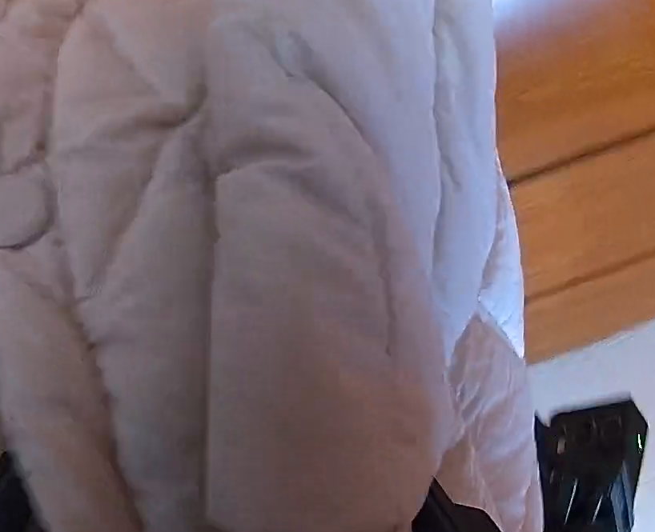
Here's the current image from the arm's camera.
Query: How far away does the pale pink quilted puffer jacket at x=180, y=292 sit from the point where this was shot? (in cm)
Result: 8.5 cm.
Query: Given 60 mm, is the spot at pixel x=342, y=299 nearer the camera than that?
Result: No.
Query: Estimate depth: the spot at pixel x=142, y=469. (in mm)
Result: 79 mm.
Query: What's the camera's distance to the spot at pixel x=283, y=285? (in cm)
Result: 8.2 cm.
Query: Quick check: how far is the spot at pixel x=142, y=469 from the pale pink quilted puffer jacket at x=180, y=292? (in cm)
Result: 3.3 cm.
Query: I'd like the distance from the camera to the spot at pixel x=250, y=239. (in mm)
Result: 83 mm.
